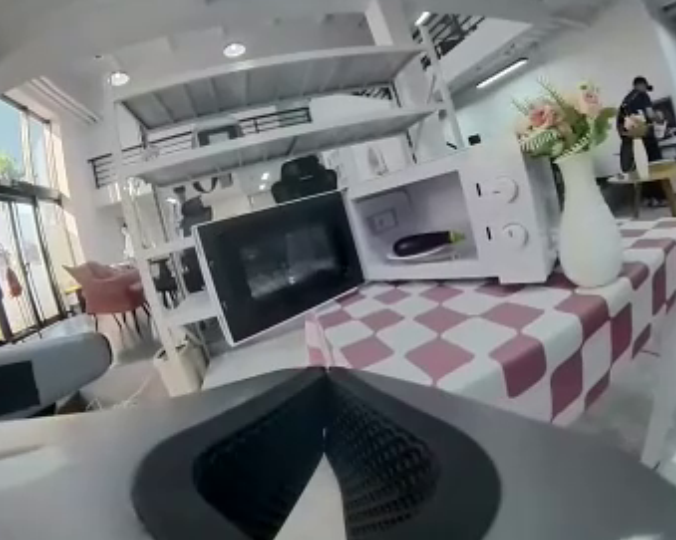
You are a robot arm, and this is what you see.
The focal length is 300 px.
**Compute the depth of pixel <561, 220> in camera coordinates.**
roughly 0.42 meters

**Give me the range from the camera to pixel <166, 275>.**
roughly 3.02 meters

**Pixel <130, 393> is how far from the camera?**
roughly 1.94 meters

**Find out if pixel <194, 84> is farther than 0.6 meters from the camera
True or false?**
true

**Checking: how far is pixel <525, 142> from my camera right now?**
roughly 0.37 meters

